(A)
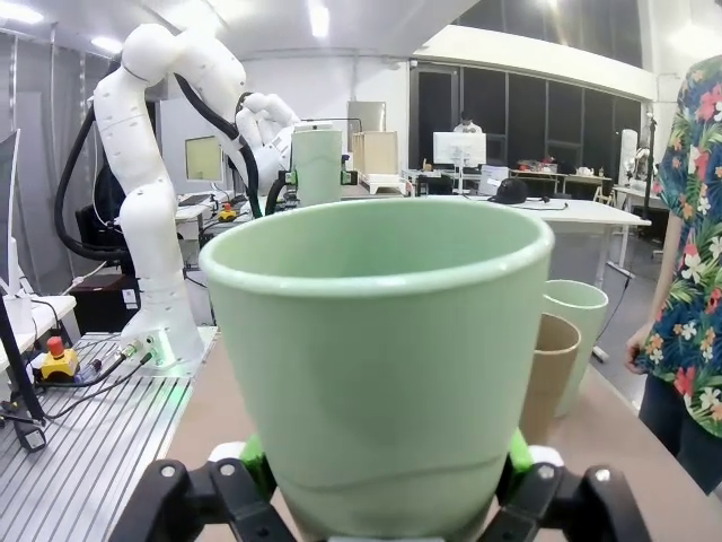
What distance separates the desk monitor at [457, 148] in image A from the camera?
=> 5.23 m
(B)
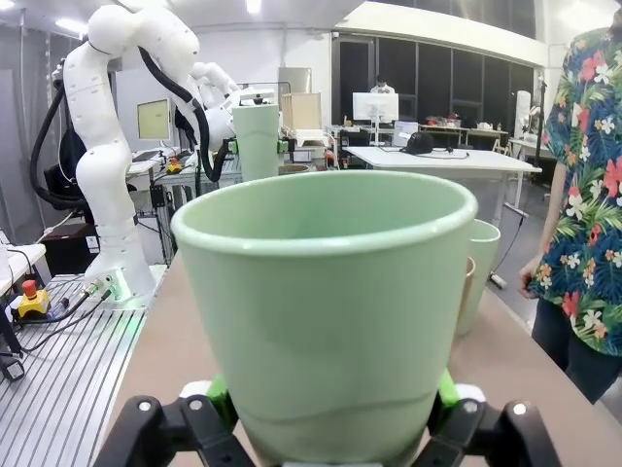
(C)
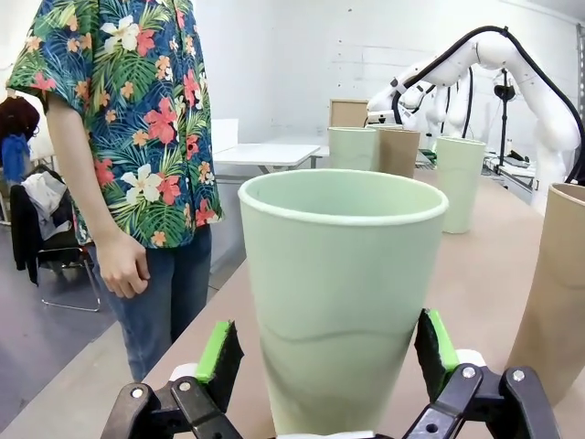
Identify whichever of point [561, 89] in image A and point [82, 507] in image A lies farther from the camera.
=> Point [561, 89] in image A
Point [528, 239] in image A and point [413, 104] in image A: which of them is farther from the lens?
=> Point [413, 104] in image A
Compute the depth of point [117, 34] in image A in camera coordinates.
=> 3.44 m
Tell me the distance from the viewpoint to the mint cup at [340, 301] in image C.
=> 0.10 m
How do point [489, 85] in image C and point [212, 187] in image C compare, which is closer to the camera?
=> Point [212, 187] in image C
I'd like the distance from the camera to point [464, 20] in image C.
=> 2.90 m
